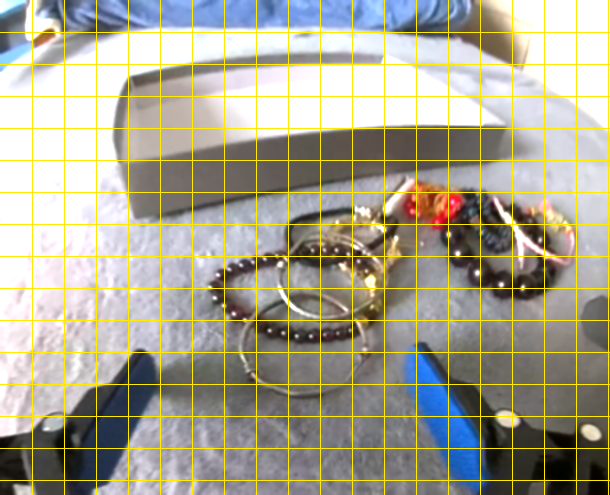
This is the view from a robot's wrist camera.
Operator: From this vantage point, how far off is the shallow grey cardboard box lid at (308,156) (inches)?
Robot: 7.3 in
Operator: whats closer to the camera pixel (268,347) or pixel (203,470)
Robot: pixel (203,470)
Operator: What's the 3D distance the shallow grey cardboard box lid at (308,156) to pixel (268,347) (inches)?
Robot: 4.3 in
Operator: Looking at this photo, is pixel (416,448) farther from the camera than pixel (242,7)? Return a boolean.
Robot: false
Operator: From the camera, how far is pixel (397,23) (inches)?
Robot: 32.4 in
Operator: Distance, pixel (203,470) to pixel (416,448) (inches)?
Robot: 2.9 in
